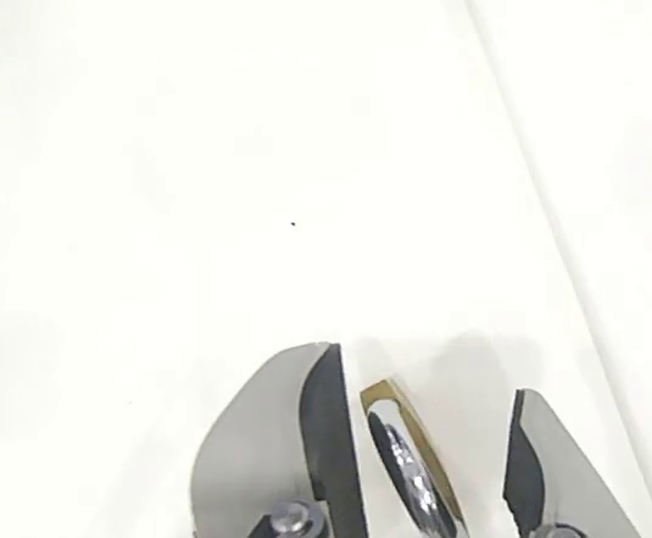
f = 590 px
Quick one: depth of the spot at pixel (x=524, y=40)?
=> 171 millimetres
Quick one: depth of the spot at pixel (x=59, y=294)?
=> 180 millimetres
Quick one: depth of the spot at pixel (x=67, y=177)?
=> 184 millimetres
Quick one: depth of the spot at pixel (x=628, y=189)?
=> 160 millimetres
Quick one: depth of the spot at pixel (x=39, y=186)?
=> 185 millimetres
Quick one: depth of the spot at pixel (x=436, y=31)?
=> 175 millimetres
